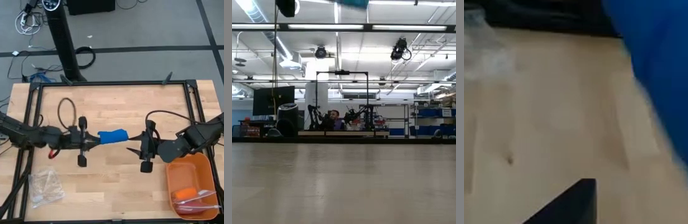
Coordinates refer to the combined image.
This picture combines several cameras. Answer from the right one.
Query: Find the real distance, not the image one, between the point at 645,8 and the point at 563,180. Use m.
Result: About 0.323 meters
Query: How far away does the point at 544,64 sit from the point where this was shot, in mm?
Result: About 580 millimeters
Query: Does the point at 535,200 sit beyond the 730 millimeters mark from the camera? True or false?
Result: False
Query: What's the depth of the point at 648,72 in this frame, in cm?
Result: About 14.2 centimeters
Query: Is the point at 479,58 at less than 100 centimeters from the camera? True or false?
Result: True
